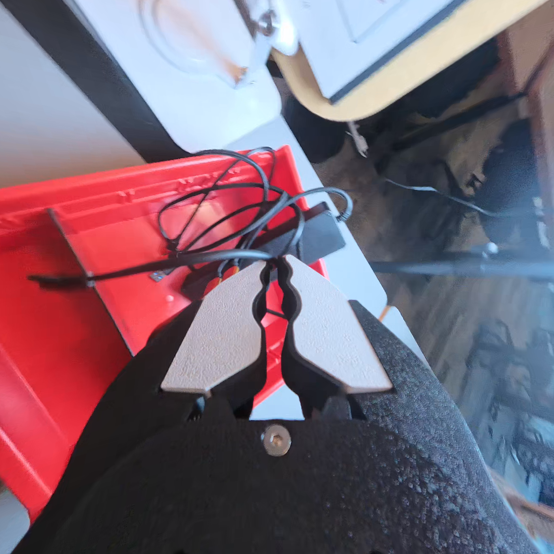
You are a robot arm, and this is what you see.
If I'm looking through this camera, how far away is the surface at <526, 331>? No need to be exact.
about 3.43 m
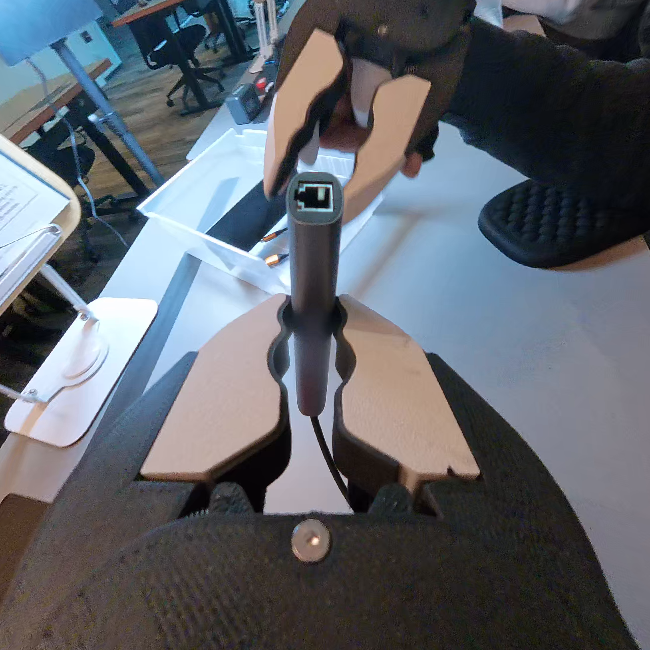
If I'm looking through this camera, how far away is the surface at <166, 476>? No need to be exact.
about 0.06 m
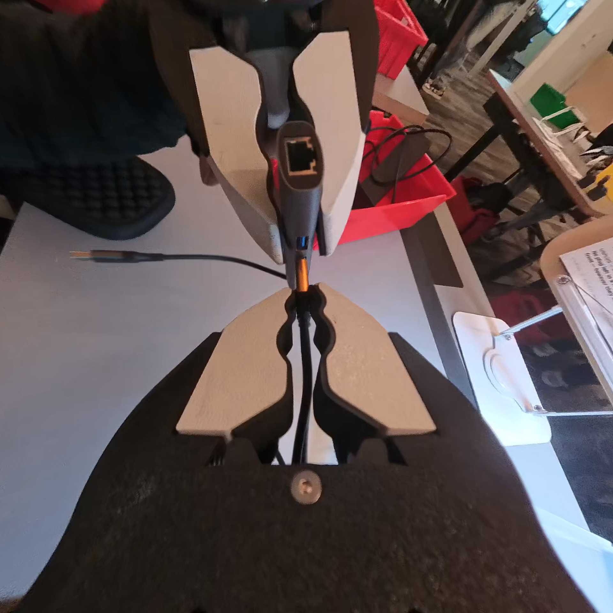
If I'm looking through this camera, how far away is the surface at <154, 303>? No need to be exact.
about 0.29 m
